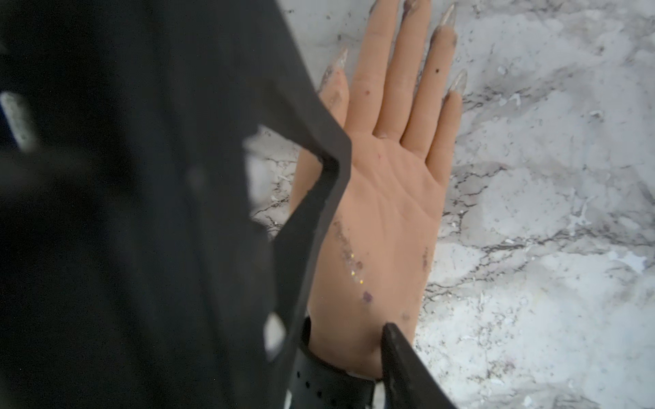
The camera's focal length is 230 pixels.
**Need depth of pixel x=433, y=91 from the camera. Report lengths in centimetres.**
Looks like 12.5 centimeters.

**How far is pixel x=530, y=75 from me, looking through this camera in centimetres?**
Close to 15.0 centimeters.

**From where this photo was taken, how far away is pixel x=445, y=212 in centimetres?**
Roughly 14.9 centimeters.

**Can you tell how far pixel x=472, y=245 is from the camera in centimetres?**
15.2 centimeters.

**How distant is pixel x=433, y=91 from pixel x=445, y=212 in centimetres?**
I get 7.0 centimeters.

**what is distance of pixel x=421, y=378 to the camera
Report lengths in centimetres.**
I'd estimate 6.5 centimeters.

